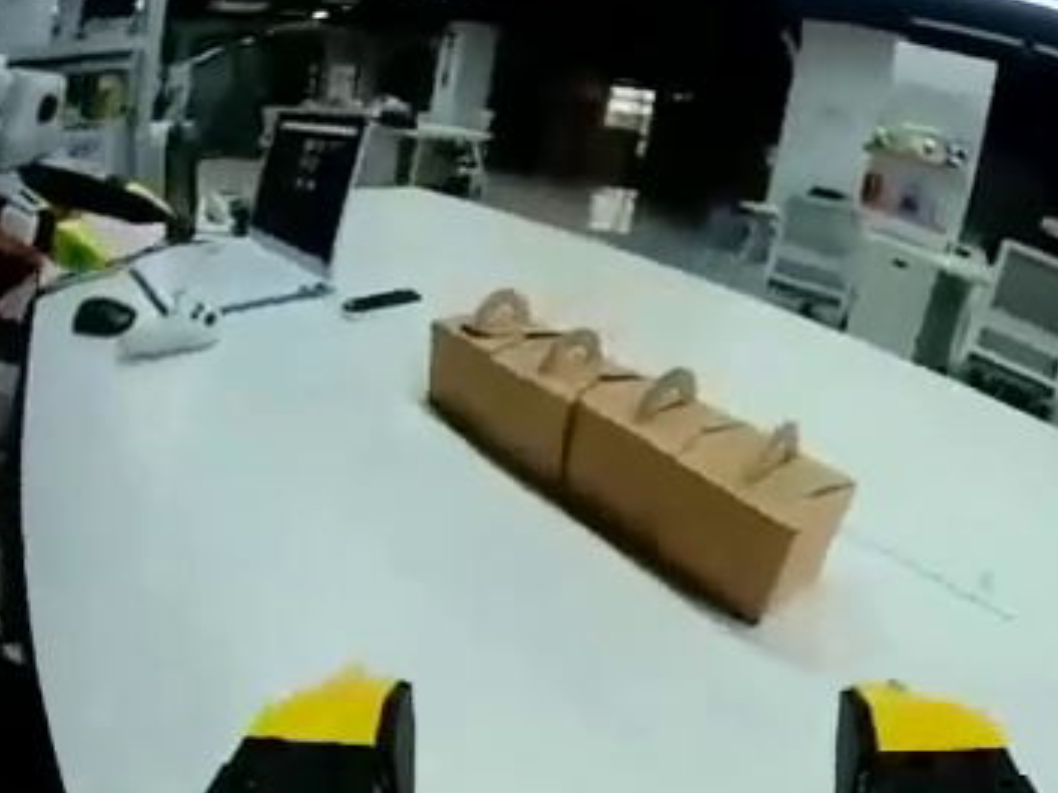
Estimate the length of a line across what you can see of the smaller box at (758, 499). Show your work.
Actual span: about 12.8 cm
Opposite edges: (707, 594), (796, 431)
Span in pixels = sqrt((796 - 707)^2 + (594 - 431)^2) = 186 px
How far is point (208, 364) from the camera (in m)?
0.580
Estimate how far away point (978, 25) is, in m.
3.727
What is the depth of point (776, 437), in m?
0.421
